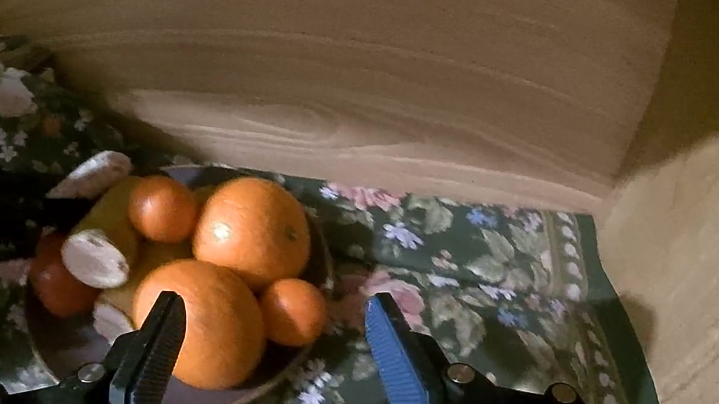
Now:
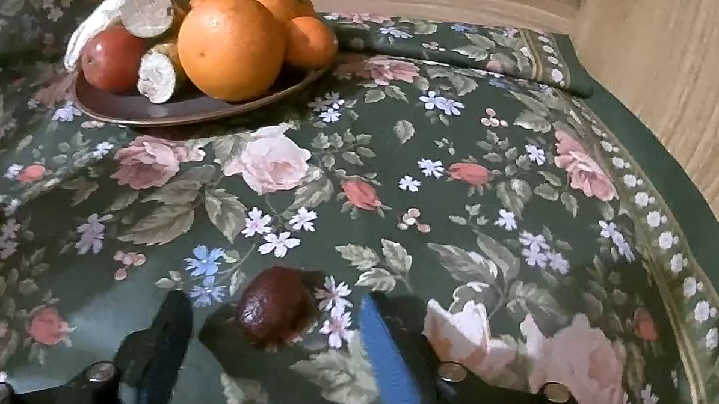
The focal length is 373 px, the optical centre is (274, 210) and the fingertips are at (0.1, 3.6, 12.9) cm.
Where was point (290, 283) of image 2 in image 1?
out of view
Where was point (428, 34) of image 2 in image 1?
[440, 232]
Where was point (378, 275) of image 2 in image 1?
out of view
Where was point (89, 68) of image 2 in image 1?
[38, 289]
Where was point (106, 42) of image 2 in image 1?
[54, 277]
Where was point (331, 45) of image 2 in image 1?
[321, 317]
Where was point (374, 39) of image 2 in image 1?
[377, 247]
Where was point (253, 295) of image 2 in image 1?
out of view
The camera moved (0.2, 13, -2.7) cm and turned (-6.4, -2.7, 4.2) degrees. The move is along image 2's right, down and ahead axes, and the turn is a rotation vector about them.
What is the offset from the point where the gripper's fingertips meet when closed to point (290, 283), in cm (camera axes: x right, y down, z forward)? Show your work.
Match in image 1: out of view, so can't triangulate
Depth ≈ 12.1 cm
Right of the camera = (x − centre x) × depth / focal length = (290 − 274) × 12.1 / 373 = 0.5 cm
Down from the camera = (y − centre y) × depth / focal length = (283 − 210) × 12.1 / 373 = 2.4 cm
Offset = (right, down, depth) − fingertips = (0.5, 2.4, 12.1) − (0.1, 3.6, 12.9) = (0.4, -1.2, -0.8) cm
Between the fingers? maybe
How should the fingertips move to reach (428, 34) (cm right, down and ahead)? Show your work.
Match in image 1: (440, 232)
Lens distortion: too large to triangulate
Depth ≈ 27.3 cm
Right of the camera ≈ 13.1 cm
Down from the camera ≈ -15.0 cm
Offset = (right, down, depth) − fingertips = (13.1, -15.0, 27.3) − (0.1, 3.6, 12.9) = (13.0, -18.6, 14.4) cm
Between the fingers? no
